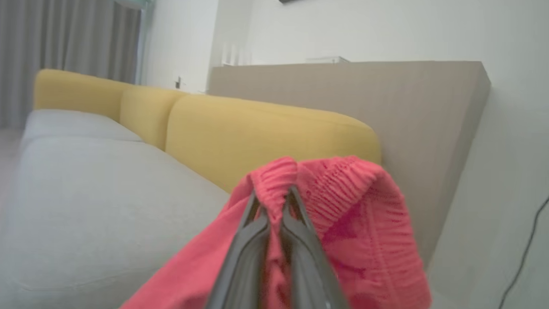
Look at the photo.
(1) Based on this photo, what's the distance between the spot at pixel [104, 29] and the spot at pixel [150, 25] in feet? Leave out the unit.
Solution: 1.9
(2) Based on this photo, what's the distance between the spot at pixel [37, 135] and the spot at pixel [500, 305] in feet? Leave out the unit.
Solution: 6.5
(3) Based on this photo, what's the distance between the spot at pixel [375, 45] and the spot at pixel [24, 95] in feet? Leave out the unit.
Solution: 11.0
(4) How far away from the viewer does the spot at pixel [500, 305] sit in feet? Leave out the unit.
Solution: 2.3
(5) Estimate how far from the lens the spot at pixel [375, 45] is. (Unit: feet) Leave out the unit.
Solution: 3.8
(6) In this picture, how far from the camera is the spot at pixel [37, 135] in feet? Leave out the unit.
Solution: 3.7
